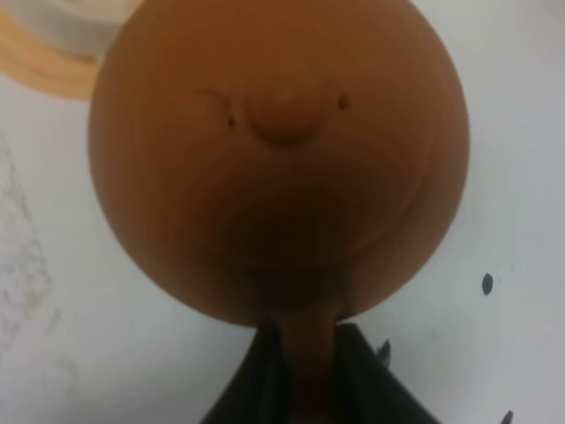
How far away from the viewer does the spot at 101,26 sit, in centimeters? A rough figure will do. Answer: It's about 14 cm away.
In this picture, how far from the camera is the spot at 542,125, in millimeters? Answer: Roughly 293 mm from the viewpoint.
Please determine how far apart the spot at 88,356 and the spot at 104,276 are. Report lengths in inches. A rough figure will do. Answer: The distance is about 1 in.
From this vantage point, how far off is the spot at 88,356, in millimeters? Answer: Maybe 173 mm.
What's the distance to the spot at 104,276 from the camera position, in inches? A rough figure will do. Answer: Approximately 7 in.
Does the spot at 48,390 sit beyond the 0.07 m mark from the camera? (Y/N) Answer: Y
